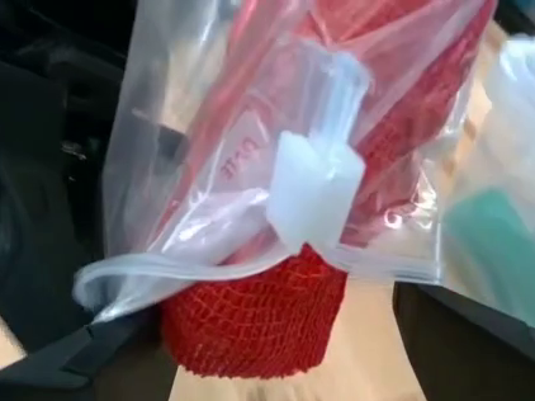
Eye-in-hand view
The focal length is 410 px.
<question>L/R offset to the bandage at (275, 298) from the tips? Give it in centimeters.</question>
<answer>0.6 to the left</answer>
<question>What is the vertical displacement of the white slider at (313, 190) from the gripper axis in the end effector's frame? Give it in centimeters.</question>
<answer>3.5 up</answer>
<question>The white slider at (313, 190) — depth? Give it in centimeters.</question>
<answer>7.8</answer>
